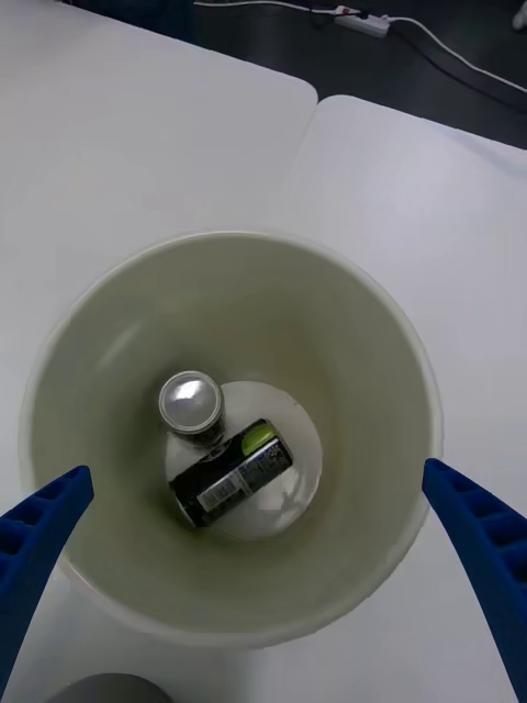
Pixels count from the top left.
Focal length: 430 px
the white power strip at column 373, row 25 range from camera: 1.809 meters.
